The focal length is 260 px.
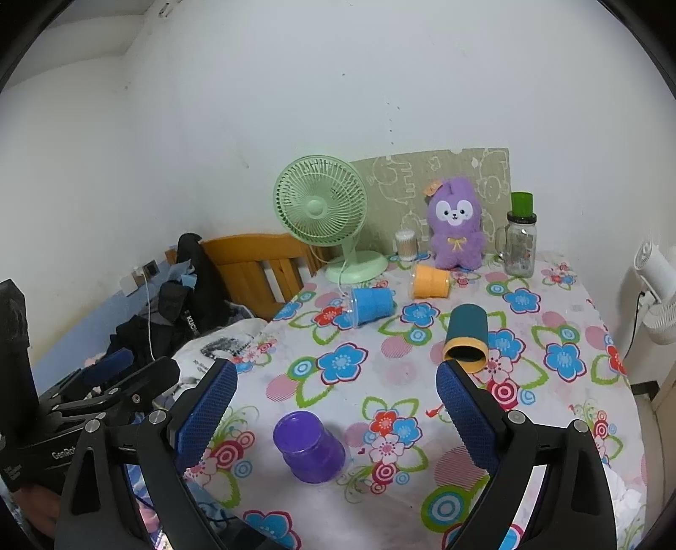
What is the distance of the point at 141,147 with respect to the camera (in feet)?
3.102

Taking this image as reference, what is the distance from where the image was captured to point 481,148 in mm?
505

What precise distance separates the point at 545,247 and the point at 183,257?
54.82 inches

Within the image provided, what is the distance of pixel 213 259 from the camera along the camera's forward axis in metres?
1.057

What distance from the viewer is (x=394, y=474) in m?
0.233

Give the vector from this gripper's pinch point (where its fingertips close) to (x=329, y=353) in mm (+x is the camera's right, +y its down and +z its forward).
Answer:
(-13, 76, 318)

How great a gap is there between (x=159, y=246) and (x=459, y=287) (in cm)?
149.5

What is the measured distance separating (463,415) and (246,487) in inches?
11.93

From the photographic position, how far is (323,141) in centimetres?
66.1

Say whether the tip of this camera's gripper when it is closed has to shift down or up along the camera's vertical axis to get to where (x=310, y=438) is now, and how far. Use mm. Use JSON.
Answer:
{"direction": "down", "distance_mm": 109}

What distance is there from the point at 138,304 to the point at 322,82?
4.229ft

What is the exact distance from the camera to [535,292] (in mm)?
432

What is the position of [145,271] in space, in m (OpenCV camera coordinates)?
(-1.030, -0.098, 1.125)

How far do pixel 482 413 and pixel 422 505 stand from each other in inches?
8.62

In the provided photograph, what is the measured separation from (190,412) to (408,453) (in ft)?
0.888

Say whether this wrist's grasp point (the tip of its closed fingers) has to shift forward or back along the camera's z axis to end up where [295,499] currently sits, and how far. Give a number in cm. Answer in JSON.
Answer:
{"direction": "forward", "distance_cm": 9.6}

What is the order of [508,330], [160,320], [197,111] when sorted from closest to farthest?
[508,330] < [197,111] < [160,320]

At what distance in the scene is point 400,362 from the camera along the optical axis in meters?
0.390

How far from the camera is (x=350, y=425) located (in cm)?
31.0

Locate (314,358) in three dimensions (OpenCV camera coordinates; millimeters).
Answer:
(-39, 121, 447)

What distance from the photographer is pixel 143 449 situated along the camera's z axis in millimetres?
49

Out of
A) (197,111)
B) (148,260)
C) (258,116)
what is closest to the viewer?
(258,116)

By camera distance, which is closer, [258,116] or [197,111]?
[258,116]

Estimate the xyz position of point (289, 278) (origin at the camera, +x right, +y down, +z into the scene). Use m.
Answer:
(-0.173, -0.040, 0.941)

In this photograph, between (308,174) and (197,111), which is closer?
(308,174)

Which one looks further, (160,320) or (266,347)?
(160,320)

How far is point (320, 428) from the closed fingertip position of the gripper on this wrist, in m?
0.144
